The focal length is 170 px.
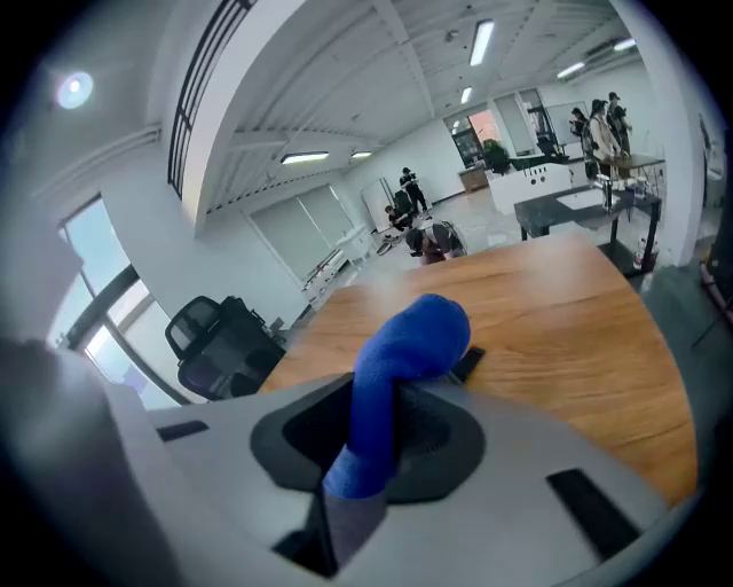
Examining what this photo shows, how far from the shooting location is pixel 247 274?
3.134 meters

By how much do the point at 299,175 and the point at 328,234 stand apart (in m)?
1.909

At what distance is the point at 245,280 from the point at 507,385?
393.7 cm

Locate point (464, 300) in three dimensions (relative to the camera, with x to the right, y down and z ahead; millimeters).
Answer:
(229, 32, 378)

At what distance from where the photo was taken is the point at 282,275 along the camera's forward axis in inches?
147.42

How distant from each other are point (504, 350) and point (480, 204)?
4.699 meters

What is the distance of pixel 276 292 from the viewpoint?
11.652 ft

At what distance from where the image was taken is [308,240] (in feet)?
15.041

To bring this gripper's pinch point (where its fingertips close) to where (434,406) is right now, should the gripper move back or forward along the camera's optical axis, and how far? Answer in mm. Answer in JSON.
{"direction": "back", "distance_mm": 43}

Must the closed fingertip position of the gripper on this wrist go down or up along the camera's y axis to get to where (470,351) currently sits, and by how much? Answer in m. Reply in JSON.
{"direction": "down", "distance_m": 0.062}

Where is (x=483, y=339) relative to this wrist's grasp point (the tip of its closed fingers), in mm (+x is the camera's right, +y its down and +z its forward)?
(223, 44, 173)

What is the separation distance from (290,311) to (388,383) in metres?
4.055

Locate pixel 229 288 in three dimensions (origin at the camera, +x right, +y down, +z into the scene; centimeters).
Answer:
(-264.3, 1.4, 280.3)

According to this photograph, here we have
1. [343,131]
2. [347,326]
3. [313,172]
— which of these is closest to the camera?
[347,326]

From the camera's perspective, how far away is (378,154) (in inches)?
191.82

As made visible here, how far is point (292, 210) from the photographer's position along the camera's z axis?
14.040 ft

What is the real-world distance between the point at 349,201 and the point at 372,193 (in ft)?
3.325

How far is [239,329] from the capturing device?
84.5 cm

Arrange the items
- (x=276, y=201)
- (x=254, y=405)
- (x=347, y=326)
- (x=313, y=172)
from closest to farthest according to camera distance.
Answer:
(x=254, y=405), (x=347, y=326), (x=276, y=201), (x=313, y=172)

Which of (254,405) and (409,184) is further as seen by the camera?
(409,184)

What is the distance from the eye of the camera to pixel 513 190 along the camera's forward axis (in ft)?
7.555

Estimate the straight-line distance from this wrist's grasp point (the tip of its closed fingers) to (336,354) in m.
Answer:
0.405

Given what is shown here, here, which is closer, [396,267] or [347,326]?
[347,326]

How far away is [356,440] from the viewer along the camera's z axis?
0.249 ft

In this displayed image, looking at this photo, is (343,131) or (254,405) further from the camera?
(343,131)

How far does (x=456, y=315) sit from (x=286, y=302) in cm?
405.2

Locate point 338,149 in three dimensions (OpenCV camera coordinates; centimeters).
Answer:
(-75.4, -356.6, 374.6)
